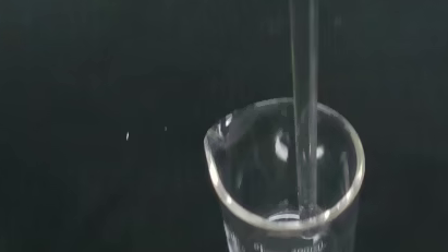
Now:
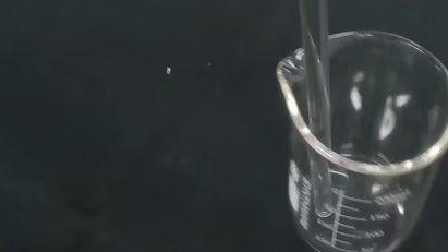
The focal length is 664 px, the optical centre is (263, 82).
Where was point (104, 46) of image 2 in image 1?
[68, 115]
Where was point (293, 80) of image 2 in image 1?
[219, 146]
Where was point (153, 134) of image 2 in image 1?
[109, 197]
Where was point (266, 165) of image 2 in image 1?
[213, 222]
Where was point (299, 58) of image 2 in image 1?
[227, 124]
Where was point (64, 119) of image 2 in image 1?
[28, 185]
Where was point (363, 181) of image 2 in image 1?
[276, 236]
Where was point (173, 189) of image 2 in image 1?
[126, 248]
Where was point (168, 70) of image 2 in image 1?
[126, 135]
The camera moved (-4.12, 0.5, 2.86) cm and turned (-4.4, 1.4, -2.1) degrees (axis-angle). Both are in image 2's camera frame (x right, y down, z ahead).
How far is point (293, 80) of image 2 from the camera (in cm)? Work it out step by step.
Match in image 1: (219, 146)
Lens distortion: small
With the camera's turn undone = (219, 146) rotated by (4.4, -1.4, 2.1) degrees = (202, 93)
Parallax in x = 202 - 293 = -91 px
Pixels from centre = 202 - 263 = -61 px
Depth = (focal length * move right - pixels from centre * move ahead) / parallax = (664 * (-4.12) - (-61) * 2.86) / (-91) = (-2735.68 - (-174.46)) / (-91) = -2561.22 / (-91) = 28.1 cm
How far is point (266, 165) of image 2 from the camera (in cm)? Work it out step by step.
Match in image 1: (213, 222)
Lens distortion: small
With the camera's turn undone = (213, 222) rotated by (4.4, -1.4, 2.1) degrees = (193, 168)
Parallax in x = 193 - 266 = -73 px
Pixels from centre = 193 - 263 = -70 px
Depth = (focal length * move right - pixels from centre * move ahead) / parallax = (664 * (-4.12) - (-70) * 2.86) / (-73) = (-2735.68 - (-200.2)) / (-73) = -2535.48 / (-73) = 34.7 cm
